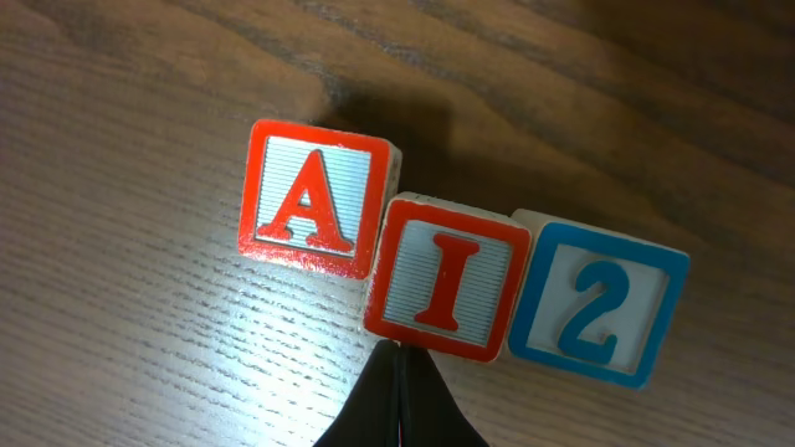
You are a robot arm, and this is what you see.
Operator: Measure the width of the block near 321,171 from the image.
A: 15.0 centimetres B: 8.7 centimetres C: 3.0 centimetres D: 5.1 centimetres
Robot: C
